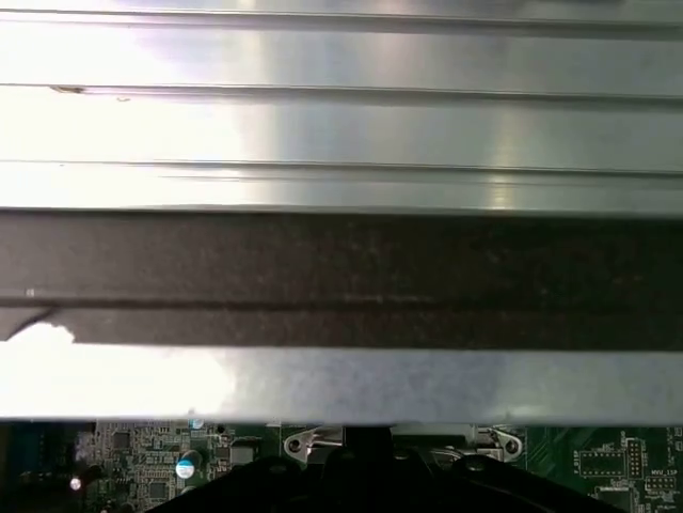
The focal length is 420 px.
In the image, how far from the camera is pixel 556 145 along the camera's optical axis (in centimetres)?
22.0

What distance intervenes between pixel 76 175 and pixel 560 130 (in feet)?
0.834

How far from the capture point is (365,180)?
0.718 ft

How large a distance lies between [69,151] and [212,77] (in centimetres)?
8.4

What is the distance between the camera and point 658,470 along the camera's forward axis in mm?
185

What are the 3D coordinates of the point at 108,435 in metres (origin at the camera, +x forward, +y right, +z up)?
(0.183, -0.102, -0.076)

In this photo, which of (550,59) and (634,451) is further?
(550,59)

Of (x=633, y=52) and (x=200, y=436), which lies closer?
(x=200, y=436)

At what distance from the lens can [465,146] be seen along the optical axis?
0.722 ft

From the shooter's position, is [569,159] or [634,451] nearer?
[634,451]

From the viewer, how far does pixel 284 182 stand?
219mm

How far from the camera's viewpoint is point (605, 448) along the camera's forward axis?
18.6 centimetres

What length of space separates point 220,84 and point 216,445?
176 millimetres

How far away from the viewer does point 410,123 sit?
0.723 ft

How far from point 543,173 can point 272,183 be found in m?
0.141

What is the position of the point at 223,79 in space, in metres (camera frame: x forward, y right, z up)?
(0.219, -0.062, 0.095)

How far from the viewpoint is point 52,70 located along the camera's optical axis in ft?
0.715

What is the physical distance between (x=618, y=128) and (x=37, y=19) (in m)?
0.309

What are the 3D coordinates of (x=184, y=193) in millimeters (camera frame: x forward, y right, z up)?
(217, -81, 35)

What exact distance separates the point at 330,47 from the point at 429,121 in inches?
2.54

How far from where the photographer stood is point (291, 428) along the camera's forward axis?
18.4cm
